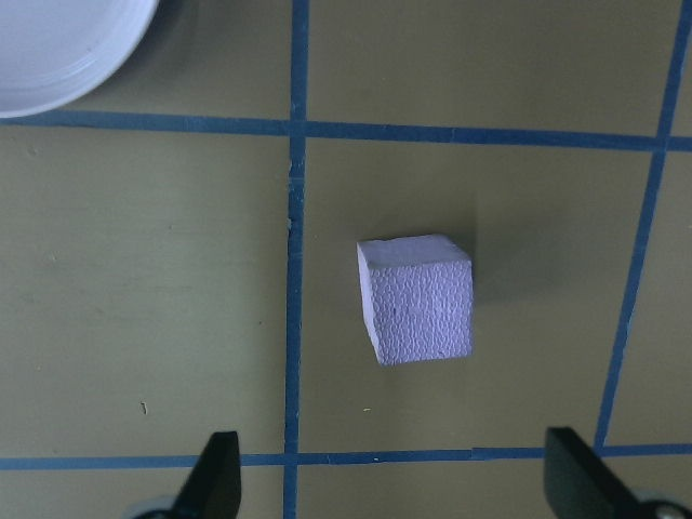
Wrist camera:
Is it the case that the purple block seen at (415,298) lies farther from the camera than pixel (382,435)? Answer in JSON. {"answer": false}
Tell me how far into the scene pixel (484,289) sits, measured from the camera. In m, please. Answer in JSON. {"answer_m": 0.346}
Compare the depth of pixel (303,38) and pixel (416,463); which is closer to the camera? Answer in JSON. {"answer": "pixel (303,38)"}
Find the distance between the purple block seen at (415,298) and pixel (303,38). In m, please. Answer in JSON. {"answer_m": 0.165}
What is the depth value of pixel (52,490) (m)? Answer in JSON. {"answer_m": 0.359}
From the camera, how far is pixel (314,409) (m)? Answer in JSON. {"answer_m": 0.360}
